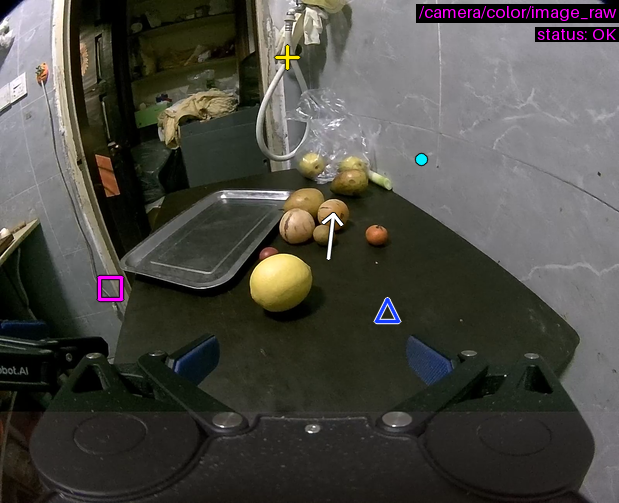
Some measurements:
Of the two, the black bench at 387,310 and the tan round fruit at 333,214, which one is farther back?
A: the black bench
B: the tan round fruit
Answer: B
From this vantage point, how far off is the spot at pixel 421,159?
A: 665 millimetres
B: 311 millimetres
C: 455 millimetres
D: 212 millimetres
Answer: C
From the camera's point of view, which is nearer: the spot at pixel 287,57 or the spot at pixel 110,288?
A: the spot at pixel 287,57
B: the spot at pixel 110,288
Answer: A
